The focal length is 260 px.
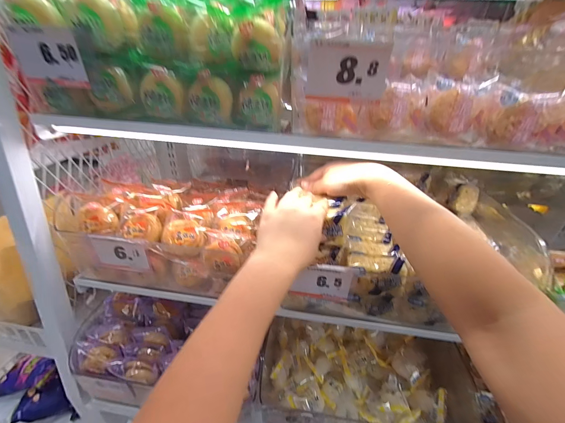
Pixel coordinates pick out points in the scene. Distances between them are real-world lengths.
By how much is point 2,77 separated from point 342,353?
0.69 meters

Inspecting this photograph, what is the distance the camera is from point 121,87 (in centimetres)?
31.1

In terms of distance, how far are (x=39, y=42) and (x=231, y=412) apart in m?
0.42

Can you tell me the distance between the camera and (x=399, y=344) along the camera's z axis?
1.803 feet

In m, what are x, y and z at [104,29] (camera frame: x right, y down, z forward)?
(-0.191, -0.195, 0.280)

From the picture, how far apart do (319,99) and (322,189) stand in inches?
5.16

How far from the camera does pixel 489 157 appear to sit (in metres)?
0.29

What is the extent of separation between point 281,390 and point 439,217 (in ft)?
1.42

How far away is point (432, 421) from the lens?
449 millimetres

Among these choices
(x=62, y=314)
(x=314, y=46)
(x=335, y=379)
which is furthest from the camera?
(x=335, y=379)

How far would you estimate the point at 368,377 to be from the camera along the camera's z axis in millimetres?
546

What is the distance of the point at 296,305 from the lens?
392 millimetres

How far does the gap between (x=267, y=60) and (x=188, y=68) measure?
0.296ft

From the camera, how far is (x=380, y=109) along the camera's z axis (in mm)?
288

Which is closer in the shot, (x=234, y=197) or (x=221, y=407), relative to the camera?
(x=221, y=407)

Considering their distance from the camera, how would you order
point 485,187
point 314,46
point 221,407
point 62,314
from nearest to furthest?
1. point 221,407
2. point 314,46
3. point 62,314
4. point 485,187

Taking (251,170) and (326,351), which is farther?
(251,170)

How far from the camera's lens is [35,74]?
30.6cm

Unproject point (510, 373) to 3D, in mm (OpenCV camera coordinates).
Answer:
(166, 119, 191)

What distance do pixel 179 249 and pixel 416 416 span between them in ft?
1.56

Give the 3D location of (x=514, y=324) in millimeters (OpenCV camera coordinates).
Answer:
(178, 87, 202)

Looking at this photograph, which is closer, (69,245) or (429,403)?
(69,245)

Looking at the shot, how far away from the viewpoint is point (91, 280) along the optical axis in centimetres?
41.8
